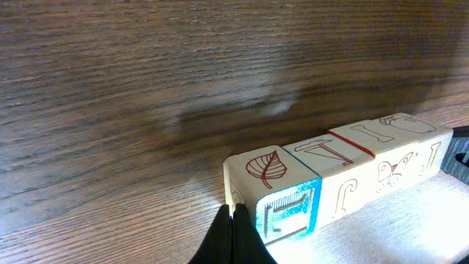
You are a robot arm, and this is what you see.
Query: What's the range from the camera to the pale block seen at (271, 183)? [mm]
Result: 90
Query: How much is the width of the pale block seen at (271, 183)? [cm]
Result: 4.2
